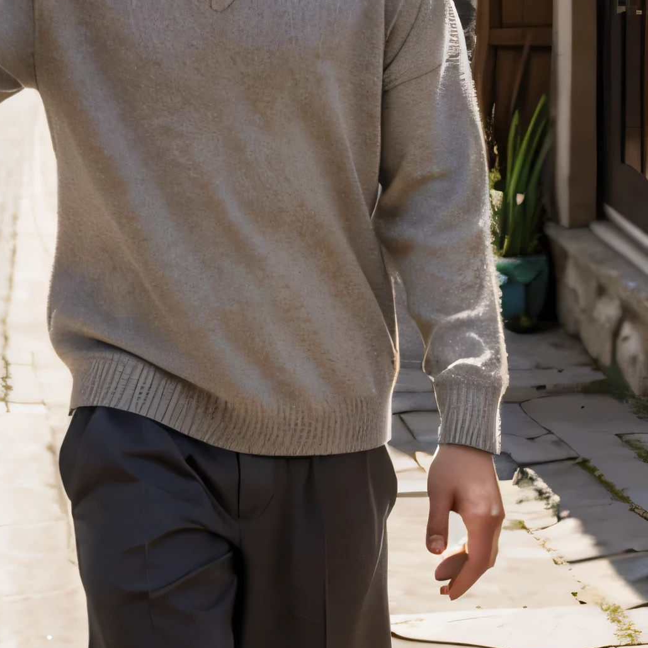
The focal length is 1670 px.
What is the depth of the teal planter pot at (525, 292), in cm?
737.9
